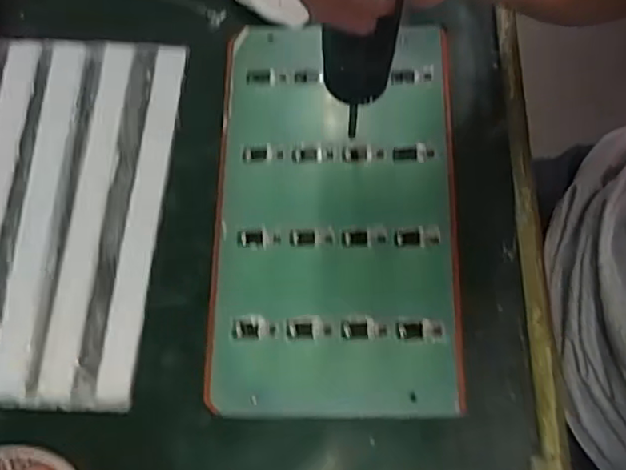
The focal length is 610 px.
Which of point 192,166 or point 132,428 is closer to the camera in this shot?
point 132,428

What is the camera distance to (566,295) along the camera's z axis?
1.711ft

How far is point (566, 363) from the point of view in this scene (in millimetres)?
515

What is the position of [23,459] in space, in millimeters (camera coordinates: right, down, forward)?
(-167, 130, 366)

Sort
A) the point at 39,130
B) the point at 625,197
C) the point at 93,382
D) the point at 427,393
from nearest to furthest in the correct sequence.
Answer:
the point at 427,393, the point at 93,382, the point at 39,130, the point at 625,197

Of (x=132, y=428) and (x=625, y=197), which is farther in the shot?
(x=625, y=197)

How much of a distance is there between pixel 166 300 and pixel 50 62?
0.20 meters

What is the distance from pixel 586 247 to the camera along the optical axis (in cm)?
52.0

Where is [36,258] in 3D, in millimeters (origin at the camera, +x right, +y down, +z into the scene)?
(-179, 15, 404)

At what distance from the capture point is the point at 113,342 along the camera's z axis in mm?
388

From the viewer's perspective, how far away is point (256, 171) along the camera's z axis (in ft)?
1.27

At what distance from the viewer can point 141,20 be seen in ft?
1.48

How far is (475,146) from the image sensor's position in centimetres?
40.8

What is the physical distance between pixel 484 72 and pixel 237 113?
0.18 m

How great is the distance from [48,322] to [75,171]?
0.10 m

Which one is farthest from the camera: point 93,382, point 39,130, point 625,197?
point 625,197

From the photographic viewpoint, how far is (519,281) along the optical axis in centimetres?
38.2

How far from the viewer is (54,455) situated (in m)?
0.37

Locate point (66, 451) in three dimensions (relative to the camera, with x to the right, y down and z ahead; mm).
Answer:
(-145, 128, 373)

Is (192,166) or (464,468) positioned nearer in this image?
(464,468)

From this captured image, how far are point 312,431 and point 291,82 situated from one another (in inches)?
8.71

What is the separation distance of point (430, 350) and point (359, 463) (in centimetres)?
7.9

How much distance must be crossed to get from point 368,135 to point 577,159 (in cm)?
31.9
